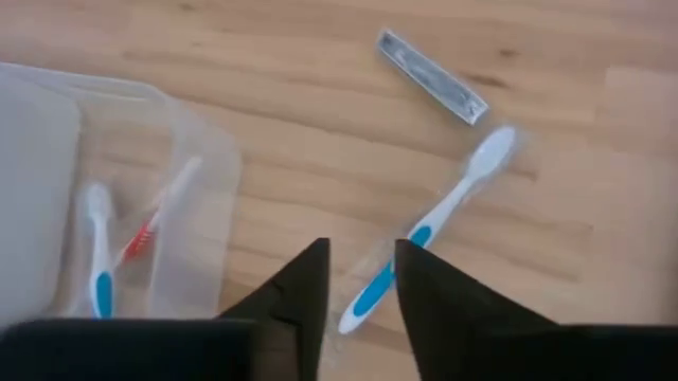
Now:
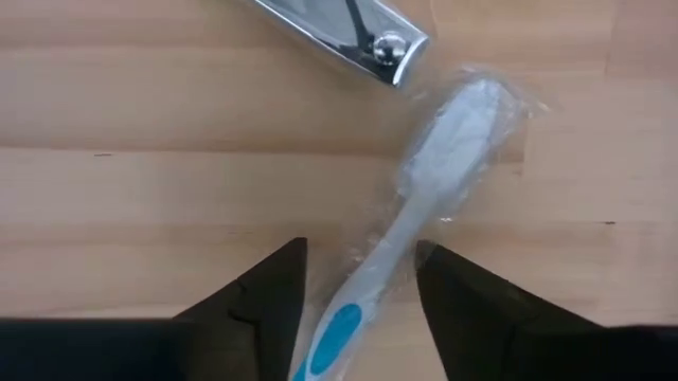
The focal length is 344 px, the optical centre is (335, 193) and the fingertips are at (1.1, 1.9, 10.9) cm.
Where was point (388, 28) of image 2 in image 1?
[471, 99]
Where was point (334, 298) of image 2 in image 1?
[418, 223]
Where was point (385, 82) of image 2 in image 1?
[467, 124]
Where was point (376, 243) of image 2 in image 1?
[444, 197]
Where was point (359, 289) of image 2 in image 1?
[432, 219]
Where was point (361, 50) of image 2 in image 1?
[459, 108]
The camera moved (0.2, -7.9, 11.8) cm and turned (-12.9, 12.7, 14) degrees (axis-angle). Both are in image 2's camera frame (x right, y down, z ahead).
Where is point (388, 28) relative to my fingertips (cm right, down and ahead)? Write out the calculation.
In image 1: (471, 99)
Lens distortion: small, but the parallax is too slight for a reliable depth
Depth: about 10.6 cm
Right of the camera = (x - centre x) * depth / focal length = (388 - 335) * 10.6 / 344 = 1.6 cm
Down from the camera = (y - centre y) * depth / focal length = (28 - 193) * 10.6 / 344 = -5.1 cm
Offset = (right, down, depth) - fingertips = (1.6, -5.1, 10.6) - (1.1, 1.9, 10.9) = (0.5, -7.0, -0.3) cm
Would the fingertips close on that exact spot? no
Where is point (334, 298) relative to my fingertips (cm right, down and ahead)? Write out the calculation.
In image 1: (418, 223)
Lens distortion: small
Without the rotation = (418, 223) rotated by (12.9, -12.7, -14) degrees = (336, 134)
Shift in y = 134 - 298 = -164 px
Pixels from centre = 134 - 193 = -59 px
Depth = (focal length * move down - pixels from centre * move ahead) / shift = (344 * (-7.9) - (-59) * 11.8) / (-164) = (-2717.6 - (-696.2)) / (-164) = -2021.4 / (-164) = 12.3 cm
Right of the camera = (x - centre x) * depth / focal length = (334 - 335) * 12.3 / 344 = 0.0 cm
Down from the camera = (y - centre y) * depth / focal length = (298 - 193) * 12.3 / 344 = 3.8 cm
Offset = (right, down, depth) - fingertips = (0.0, 3.8, 12.3) - (1.1, 1.9, 10.9) = (-1.1, 1.9, 1.4) cm
Would the fingertips close on that exact spot? no
